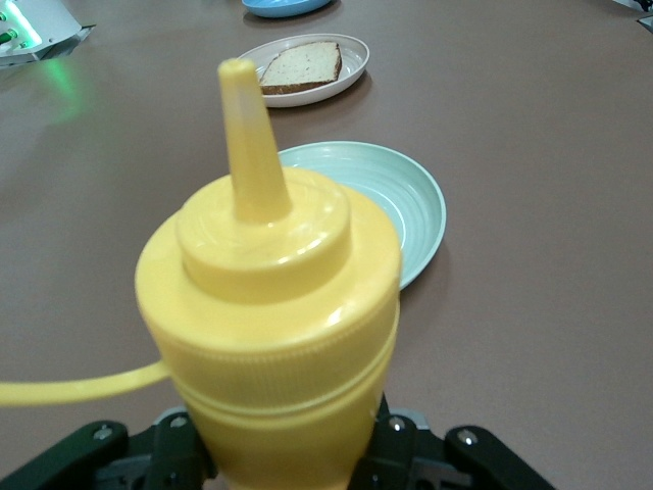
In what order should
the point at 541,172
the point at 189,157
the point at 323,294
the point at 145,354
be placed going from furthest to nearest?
the point at 189,157, the point at 541,172, the point at 145,354, the point at 323,294

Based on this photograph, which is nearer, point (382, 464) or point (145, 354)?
point (382, 464)

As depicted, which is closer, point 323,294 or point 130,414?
point 323,294

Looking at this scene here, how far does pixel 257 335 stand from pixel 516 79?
1.691ft

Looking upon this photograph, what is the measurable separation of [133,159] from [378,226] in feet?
1.519

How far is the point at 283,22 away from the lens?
73.8cm

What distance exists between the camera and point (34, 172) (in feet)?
1.574

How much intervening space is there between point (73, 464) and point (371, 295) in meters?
0.087

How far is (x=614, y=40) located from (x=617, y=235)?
0.366 m

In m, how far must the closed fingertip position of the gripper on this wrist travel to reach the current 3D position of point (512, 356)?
0.143

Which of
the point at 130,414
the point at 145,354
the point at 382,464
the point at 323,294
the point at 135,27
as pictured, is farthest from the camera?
the point at 135,27

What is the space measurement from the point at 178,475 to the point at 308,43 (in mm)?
619

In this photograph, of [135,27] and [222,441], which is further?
[135,27]

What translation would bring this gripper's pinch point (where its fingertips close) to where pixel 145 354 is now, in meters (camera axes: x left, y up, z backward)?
(0.119, -0.016, -0.113)

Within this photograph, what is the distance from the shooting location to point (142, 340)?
28.5 centimetres

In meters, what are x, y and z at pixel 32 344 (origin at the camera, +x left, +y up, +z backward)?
(0.226, -0.074, -0.297)

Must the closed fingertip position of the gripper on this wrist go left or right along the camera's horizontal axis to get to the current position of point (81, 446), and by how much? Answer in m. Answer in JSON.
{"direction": "left", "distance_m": 0.054}

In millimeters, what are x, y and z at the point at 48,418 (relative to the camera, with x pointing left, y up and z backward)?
(182, -111, -254)

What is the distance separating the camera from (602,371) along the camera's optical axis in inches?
8.84

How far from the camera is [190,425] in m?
0.114

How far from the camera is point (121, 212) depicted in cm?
39.6

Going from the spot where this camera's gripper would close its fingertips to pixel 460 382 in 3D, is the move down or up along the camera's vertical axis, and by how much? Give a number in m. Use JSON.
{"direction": "down", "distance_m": 0.020}

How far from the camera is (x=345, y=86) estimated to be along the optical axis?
48.7cm

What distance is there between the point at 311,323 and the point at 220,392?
25 mm

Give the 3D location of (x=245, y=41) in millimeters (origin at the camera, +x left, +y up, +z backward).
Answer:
(148, 364, -696)

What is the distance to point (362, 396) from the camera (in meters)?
0.087

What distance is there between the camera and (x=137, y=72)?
662 millimetres
